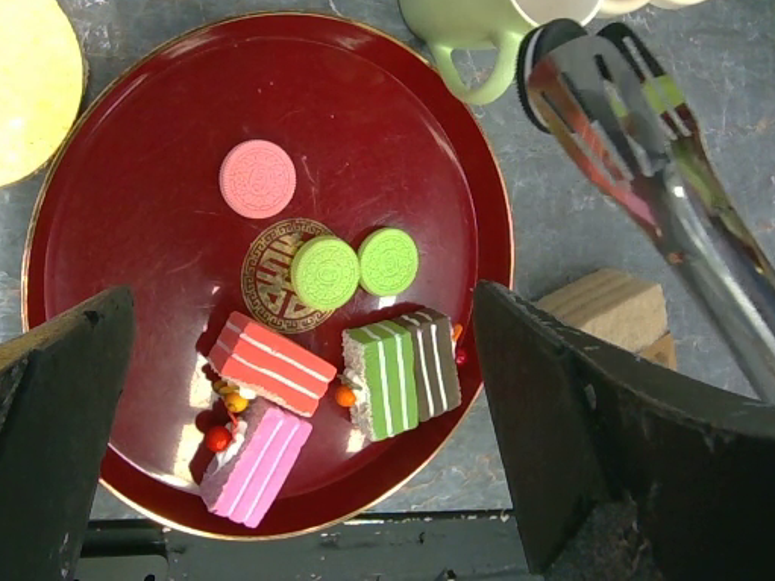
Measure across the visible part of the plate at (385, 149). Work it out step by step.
Real size ≈ 29.8 cm
Edges: (165, 46), (383, 495)
Size in the image = sqrt((383 - 165)^2 + (495 - 46)^2) = 499 px
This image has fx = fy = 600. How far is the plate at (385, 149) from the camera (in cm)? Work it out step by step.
Distance from the camera = focal length * real size / size in the image = 600 * 29.8 / 499 = 35.8 cm
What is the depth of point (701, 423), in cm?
6.2
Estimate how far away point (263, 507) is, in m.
0.33
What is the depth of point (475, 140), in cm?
38.7
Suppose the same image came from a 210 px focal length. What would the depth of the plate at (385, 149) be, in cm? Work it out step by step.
Distance from the camera = focal length * real size / size in the image = 210 * 29.8 / 499 = 12.5 cm
